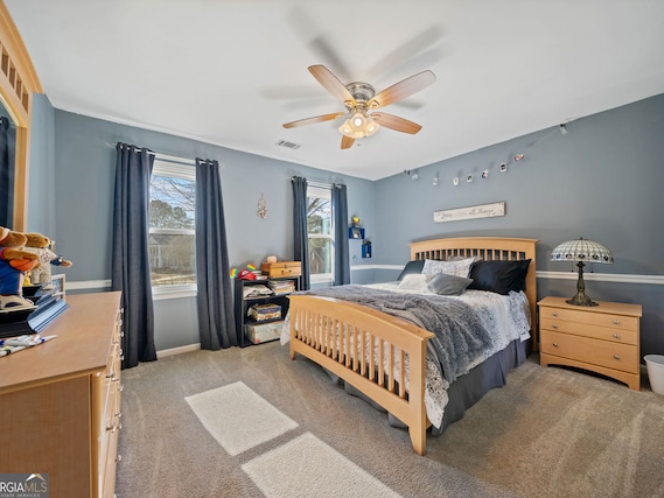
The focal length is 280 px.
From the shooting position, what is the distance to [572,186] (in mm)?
2843

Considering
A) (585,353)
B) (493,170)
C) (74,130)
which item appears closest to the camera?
(585,353)

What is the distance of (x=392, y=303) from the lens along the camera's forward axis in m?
2.25

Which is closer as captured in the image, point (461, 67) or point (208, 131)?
point (461, 67)

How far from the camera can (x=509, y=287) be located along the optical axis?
2.84 meters

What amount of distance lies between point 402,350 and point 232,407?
1.39m

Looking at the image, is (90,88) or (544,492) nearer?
(544,492)

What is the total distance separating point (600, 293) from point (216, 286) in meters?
4.18

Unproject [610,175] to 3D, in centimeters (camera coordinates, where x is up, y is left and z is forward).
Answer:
(73, -277, 260)

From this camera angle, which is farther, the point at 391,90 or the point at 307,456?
the point at 391,90

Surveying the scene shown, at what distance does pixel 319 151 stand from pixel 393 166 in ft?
4.39

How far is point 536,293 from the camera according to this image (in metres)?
3.06

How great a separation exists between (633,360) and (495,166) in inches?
95.2

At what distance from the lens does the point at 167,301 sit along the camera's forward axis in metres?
3.30

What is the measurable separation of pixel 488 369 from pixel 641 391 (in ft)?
4.09

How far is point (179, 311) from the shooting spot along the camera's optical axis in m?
3.37

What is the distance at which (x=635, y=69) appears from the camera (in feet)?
6.60

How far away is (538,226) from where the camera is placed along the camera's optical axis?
10.2 ft

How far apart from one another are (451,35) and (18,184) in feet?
8.92

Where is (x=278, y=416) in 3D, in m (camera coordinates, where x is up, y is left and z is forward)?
(-1.20, 0.37, 2.01)

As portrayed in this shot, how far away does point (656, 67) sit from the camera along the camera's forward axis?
1975 millimetres

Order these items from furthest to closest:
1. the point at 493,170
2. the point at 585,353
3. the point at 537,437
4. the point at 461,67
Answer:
the point at 493,170
the point at 585,353
the point at 461,67
the point at 537,437

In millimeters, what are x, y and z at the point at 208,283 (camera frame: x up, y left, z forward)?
(-415, 1452, 3407)
